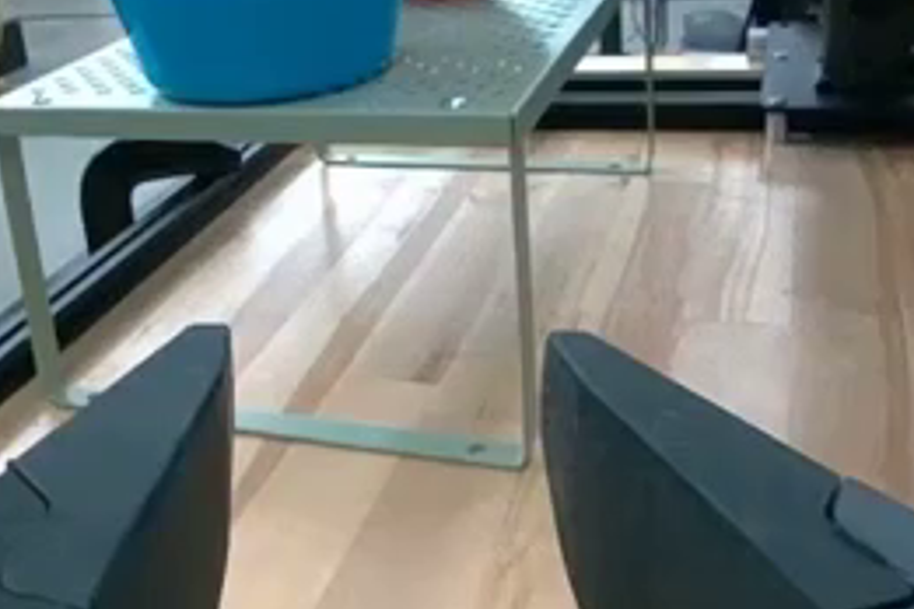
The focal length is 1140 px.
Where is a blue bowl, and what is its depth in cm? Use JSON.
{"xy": [271, 40], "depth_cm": 40.2}
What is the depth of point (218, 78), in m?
0.412
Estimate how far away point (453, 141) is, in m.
0.376
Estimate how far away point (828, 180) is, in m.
0.635
